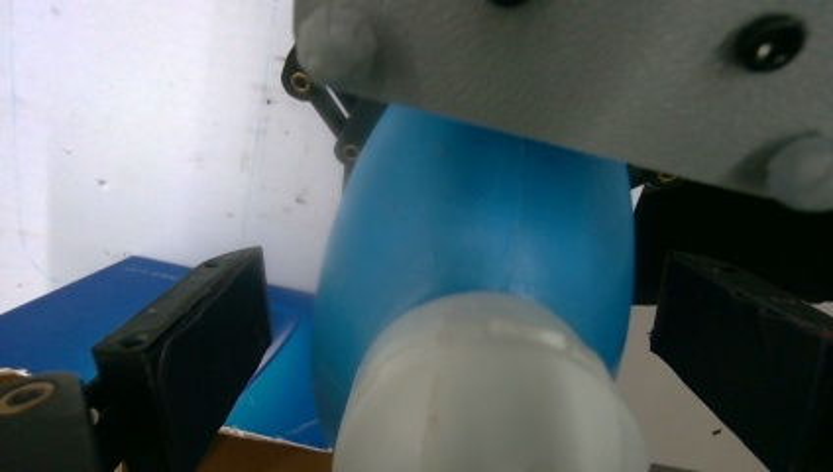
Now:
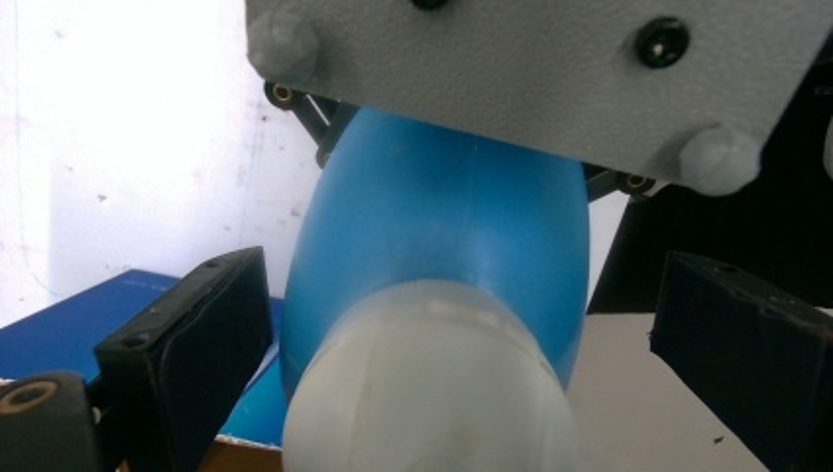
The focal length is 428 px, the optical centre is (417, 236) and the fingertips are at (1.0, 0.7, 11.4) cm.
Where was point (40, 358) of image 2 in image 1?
[38, 346]
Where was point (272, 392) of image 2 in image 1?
[279, 384]
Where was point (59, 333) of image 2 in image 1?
[58, 320]
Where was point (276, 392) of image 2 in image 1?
[281, 383]
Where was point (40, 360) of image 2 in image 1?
[38, 348]
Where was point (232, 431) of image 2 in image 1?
[237, 423]
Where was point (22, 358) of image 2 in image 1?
[20, 346]
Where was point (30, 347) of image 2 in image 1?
[28, 334]
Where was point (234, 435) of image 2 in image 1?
[239, 427]
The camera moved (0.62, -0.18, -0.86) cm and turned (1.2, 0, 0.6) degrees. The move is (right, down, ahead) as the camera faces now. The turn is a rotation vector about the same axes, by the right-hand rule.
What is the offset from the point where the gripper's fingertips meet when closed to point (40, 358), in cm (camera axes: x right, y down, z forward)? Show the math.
In image 1: (38, 346)
Lens distortion: small
Corrected for the turn = (38, 346) rotated by (-1.2, 0, -0.6) degrees = (37, 360)
Shift in x = 37 - 40 = -3 px, too small to triangulate
Estimated depth ≈ 22.6 cm
Right of the camera ≈ -20.1 cm
Down from the camera ≈ 6.5 cm
Offset = (right, down, depth) - fingertips = (-20.1, 6.5, 22.6) - (1.0, 0.7, 11.4) = (-21.1, 5.8, 11.2) cm
Would closing now pinch that exact spot? no
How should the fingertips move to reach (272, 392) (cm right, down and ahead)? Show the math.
In image 1: (279, 384)
Lens distortion: small
Corrected for the turn = (279, 384) rotated by (-1.2, 0, -0.6) degrees = (280, 396)
Shift in x = 280 - 272 = 8 px, too small to triangulate
Estimated depth ≈ 24.6 cm
Right of the camera = (x - centre x) · depth / focal length = (272 - 417) · 24.6 / 428 = -8.3 cm
Down from the camera = (y - centre y) · depth / focal length = (392 - 236) · 24.6 / 428 = 9.0 cm
Offset = (right, down, depth) - fingertips = (-8.3, 9.0, 24.6) - (1.0, 0.7, 11.4) = (-9.3, 8.3, 13.2) cm
Would closing now pinch that exact spot? no
